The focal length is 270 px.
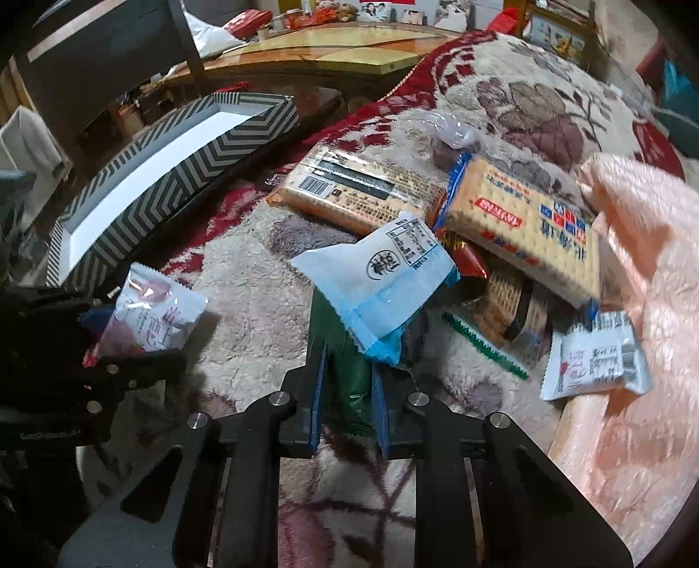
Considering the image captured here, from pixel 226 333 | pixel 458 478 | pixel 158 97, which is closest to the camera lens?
pixel 458 478

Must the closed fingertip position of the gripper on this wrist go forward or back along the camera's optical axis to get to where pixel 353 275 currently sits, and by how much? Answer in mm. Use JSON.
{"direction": "back", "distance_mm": 39}

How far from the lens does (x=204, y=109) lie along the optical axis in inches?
12.61

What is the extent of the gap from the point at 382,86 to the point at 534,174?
358 millimetres

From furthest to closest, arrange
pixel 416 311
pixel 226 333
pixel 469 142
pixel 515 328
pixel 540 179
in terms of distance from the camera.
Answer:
pixel 540 179, pixel 469 142, pixel 226 333, pixel 515 328, pixel 416 311

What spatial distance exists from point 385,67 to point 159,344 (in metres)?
0.54

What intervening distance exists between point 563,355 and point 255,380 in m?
0.18

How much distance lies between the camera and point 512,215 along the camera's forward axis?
0.402ft

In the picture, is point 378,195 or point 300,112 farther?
point 300,112

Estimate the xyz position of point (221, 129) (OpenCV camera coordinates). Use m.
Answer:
(-0.166, -0.210, 0.290)

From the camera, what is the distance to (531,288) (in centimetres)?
13.5

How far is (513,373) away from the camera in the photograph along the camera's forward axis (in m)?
0.12

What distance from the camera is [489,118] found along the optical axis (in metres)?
0.28

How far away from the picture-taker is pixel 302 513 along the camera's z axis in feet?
0.34

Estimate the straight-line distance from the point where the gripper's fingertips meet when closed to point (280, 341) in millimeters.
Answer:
44

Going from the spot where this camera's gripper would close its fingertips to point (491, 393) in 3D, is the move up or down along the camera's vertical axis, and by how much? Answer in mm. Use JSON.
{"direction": "down", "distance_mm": 19}

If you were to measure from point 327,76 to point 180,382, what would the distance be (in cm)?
61.1

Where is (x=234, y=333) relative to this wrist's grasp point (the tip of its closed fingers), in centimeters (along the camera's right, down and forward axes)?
(-6.9, -0.8, 2.5)

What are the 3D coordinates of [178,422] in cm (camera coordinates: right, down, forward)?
(-10.3, 8.4, 12.7)

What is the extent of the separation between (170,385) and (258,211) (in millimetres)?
140

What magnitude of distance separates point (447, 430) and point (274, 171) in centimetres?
25.3

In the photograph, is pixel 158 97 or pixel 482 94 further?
pixel 158 97

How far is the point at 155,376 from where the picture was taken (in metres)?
0.11

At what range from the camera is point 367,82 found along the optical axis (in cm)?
42.0

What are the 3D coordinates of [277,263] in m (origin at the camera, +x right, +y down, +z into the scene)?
(-0.045, -0.015, 0.173)

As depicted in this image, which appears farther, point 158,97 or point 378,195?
point 158,97

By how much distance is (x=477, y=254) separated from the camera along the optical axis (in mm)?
131
